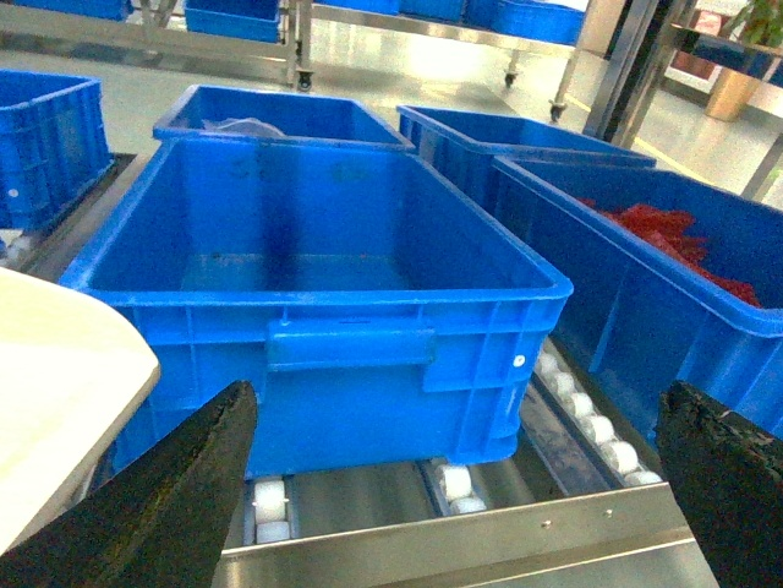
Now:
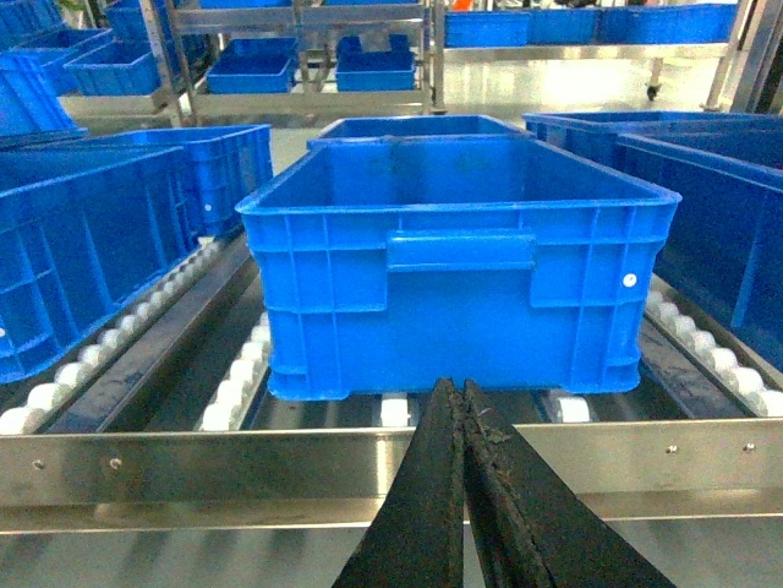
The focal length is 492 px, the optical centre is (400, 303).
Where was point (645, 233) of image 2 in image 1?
[537, 320]
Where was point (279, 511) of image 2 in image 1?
out of view
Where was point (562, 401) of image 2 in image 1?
[445, 470]
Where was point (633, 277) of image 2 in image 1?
[522, 358]
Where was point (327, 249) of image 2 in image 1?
[191, 342]
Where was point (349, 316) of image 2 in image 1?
hidden
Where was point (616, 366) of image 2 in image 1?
[498, 438]
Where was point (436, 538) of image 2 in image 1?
on the gripper
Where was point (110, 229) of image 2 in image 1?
out of view
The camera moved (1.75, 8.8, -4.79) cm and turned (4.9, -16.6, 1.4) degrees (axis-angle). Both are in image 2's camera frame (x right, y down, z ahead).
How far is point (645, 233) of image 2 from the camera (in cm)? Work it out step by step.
In image 1: (537, 320)
Lens distortion: small
Corrected for the turn = (537, 320) rotated by (-4.9, 16.6, -1.4) degrees = (712, 362)
Shift in y = 362 − 233 = 129 px
Pixels from centre = 362 − 303 = 59 px
Depth = (focal length × move down − pixels from centre × move ahead) / shift = (492 × 8.8 − 59 × (-4.79)) / 129 = (4329.6 − (-282.61)) / 129 = 4612.21 / 129 = 35.8 cm
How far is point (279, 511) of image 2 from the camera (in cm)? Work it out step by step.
In image 1: out of view, so can't triangulate
Depth ≈ 37.0 cm
